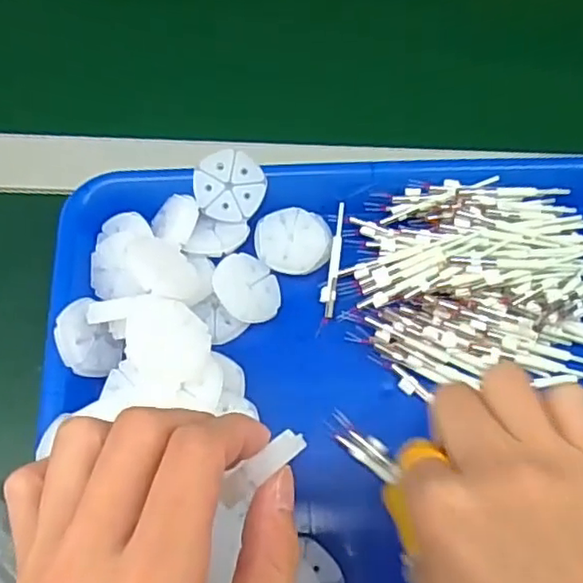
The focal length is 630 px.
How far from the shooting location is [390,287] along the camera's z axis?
33.7cm

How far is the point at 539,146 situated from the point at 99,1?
0.492 meters

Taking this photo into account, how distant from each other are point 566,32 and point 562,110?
7.6cm

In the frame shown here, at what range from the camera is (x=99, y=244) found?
0.328 metres

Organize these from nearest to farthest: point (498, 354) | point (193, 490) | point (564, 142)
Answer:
point (193, 490) < point (498, 354) < point (564, 142)

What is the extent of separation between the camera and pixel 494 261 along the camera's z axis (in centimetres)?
32.4

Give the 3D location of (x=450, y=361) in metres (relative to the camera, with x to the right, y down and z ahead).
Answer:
(0.082, 0.036, 0.322)

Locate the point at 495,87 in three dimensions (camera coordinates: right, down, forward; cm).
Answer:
(22.2, -22.2, 68.0)

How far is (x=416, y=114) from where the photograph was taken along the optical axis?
72.8cm

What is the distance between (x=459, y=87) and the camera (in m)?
0.700

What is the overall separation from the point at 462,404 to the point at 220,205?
0.165 metres

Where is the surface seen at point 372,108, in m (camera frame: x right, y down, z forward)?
(0.096, -0.217, 0.743)

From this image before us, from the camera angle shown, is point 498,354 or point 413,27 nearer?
point 498,354

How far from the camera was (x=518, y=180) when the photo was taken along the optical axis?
35.4cm

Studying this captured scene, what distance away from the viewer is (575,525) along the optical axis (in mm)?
207

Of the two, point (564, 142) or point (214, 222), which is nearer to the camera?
point (214, 222)

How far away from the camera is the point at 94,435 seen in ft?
0.647

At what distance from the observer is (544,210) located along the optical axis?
0.353 metres

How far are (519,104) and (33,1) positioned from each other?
1.678 ft

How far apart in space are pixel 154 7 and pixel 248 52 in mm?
116

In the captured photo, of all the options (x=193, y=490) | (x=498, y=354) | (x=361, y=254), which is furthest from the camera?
(x=361, y=254)

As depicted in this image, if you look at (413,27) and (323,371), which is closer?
(323,371)

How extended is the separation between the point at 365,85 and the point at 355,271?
0.462 meters
